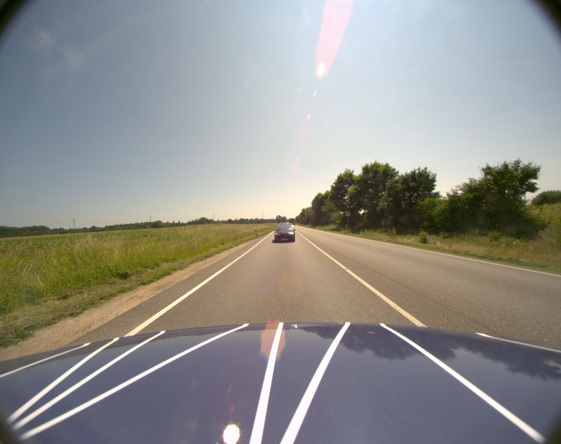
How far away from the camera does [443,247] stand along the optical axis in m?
11.2

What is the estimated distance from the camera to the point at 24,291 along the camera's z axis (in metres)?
4.29

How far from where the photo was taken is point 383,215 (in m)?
25.4

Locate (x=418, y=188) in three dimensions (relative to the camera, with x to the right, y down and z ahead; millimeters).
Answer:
(13636, -3529, 19647)

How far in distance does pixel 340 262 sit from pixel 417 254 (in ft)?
12.9

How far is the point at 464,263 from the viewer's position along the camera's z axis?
7.05 m

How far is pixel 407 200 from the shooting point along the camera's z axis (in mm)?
20559

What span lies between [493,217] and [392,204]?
30.1 ft

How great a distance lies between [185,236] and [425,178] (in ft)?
77.9

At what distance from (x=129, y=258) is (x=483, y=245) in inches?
673

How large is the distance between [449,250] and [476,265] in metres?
3.32

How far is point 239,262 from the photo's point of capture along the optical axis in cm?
850

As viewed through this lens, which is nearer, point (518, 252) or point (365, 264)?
point (365, 264)

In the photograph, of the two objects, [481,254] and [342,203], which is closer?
[481,254]

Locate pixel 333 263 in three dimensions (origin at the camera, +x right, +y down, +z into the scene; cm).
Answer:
(203, 153, 770)

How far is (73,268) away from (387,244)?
15.3m

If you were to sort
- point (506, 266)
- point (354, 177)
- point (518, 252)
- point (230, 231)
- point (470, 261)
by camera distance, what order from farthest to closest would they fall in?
point (354, 177)
point (230, 231)
point (518, 252)
point (470, 261)
point (506, 266)

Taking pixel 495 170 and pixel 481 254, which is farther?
pixel 495 170

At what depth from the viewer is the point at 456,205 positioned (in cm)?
1422

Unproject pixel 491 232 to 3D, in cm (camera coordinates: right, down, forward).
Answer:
(1277, 48, 1198)

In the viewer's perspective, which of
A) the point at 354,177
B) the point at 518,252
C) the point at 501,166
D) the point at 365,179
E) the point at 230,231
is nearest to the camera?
the point at 518,252

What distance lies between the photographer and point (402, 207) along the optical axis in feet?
68.4

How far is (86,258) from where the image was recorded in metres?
7.05
